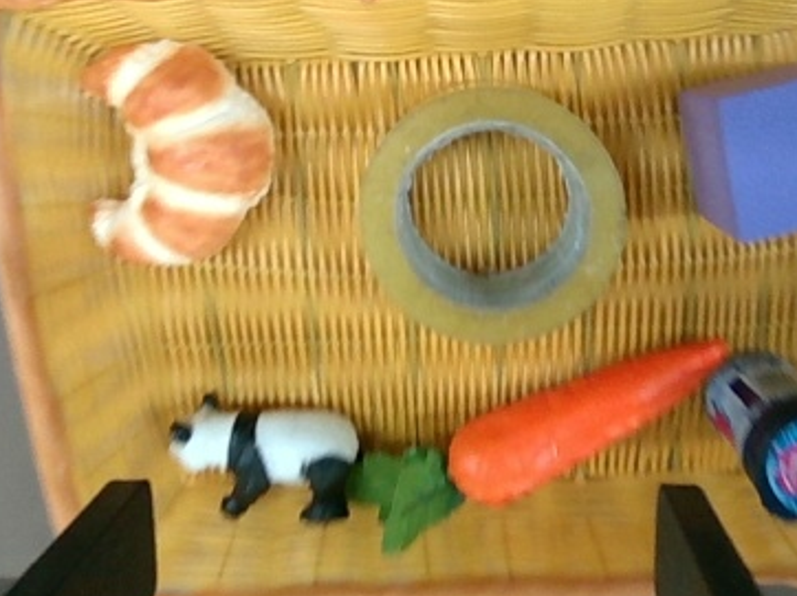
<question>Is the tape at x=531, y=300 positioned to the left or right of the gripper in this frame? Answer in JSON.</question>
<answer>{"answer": "right"}</answer>
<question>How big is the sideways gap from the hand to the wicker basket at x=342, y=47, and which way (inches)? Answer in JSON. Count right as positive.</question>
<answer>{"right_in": -1.7}</answer>
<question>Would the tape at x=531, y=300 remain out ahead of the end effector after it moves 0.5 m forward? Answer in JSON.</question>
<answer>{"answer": false}</answer>
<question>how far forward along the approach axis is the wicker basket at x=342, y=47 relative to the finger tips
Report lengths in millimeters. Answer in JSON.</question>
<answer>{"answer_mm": 232}</answer>
